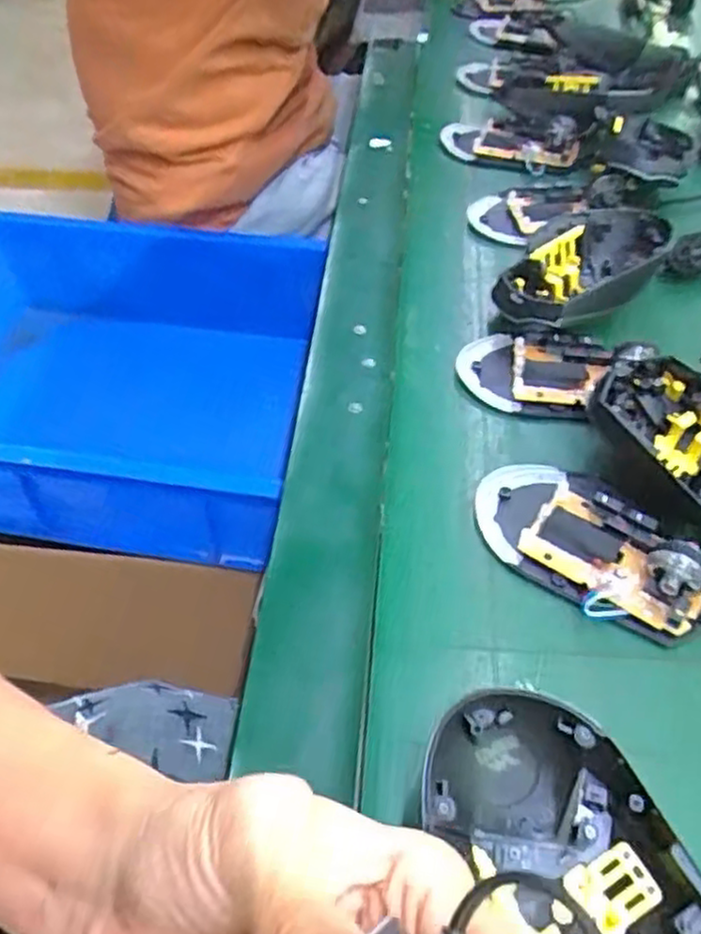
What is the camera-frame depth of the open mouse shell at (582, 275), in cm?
45.1
